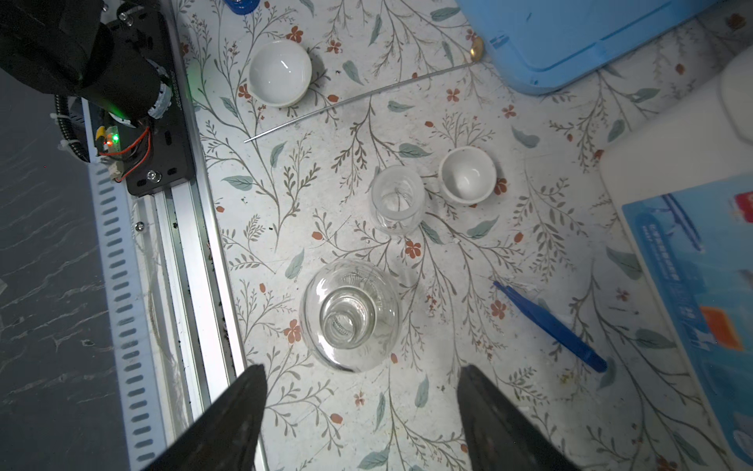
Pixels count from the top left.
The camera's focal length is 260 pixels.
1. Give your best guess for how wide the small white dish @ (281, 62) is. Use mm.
63 millimetres
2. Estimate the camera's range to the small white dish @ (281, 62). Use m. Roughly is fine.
Somewhere near 0.26 metres.
